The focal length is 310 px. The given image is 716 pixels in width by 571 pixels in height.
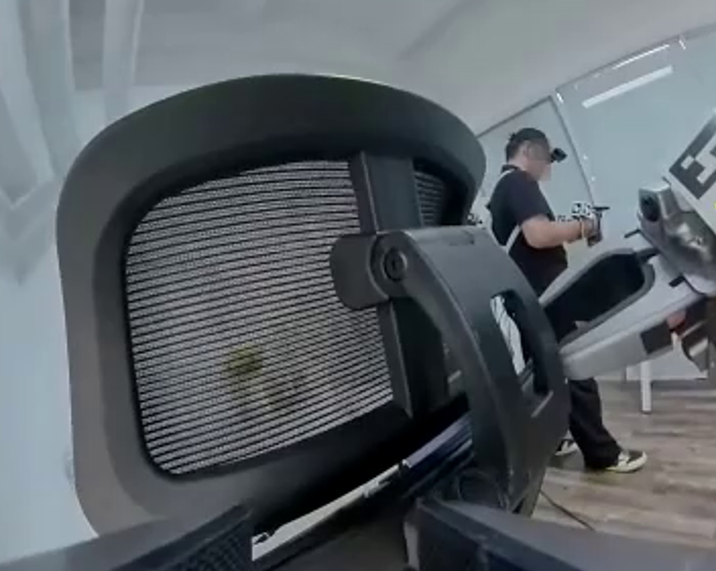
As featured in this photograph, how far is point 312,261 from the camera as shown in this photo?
136 mm

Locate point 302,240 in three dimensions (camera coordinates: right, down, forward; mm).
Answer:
(-24, -20, 135)

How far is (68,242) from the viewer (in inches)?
3.61

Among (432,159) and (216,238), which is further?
(432,159)

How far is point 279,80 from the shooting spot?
0.108 metres

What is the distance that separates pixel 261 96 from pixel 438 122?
99 millimetres

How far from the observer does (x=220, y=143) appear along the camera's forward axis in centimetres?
10.5

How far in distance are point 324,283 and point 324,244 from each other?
0.017 m

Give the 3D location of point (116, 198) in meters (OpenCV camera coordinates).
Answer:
(-0.086, -0.036, 0.094)

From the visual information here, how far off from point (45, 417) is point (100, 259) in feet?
3.576

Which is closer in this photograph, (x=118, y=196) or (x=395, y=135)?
(x=118, y=196)

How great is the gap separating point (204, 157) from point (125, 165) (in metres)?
0.029

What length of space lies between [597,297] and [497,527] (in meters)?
0.226

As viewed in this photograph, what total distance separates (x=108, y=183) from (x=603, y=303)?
31.0 cm

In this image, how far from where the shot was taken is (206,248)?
4.64 inches

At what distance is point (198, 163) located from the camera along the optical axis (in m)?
0.104

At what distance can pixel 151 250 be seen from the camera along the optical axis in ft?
0.358

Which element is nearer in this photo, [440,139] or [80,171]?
[80,171]

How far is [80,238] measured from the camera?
0.304 ft

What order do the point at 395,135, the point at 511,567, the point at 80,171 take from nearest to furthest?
1. the point at 511,567
2. the point at 80,171
3. the point at 395,135

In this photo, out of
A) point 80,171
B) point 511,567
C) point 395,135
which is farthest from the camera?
point 395,135

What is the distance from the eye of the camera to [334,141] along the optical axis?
0.426 feet

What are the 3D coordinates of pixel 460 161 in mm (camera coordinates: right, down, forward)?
(65, -80, 191)
